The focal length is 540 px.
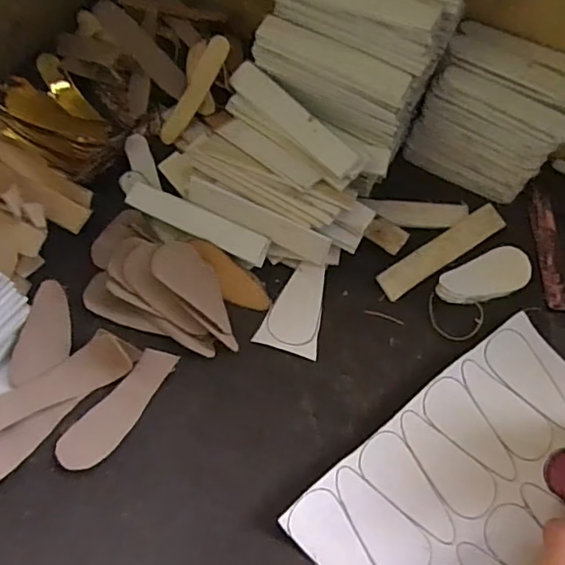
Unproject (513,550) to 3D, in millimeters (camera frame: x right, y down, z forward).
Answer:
(132, 153, 311)

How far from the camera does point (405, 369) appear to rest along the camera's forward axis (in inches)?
14.06

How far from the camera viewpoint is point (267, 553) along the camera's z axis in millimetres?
308

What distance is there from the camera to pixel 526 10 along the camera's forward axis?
350 millimetres

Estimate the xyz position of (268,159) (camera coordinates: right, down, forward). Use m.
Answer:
(-0.009, -0.083, 0.364)

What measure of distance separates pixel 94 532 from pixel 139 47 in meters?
0.331

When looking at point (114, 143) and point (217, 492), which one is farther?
point (114, 143)

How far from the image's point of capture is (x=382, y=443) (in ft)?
1.079

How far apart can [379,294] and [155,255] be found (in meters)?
0.155

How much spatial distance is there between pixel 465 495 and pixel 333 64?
28.4cm

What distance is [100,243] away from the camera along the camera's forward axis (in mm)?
375

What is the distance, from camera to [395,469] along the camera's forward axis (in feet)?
1.070

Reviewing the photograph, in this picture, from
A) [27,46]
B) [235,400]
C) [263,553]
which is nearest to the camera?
[263,553]

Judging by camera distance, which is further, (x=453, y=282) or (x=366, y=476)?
(x=453, y=282)

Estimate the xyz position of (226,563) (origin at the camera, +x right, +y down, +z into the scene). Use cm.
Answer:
(-3.2, 15.8, 30.5)

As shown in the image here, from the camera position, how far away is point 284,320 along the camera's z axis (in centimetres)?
36.7

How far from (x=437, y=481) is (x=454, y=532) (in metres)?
0.029

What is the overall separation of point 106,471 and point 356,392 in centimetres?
16.0

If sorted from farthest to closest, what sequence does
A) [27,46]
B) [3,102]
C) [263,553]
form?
[27,46], [3,102], [263,553]

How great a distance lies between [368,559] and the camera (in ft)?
1.006

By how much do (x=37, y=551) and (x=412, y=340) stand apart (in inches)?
10.07

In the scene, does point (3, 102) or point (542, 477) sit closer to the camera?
point (542, 477)

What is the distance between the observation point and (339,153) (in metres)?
0.356
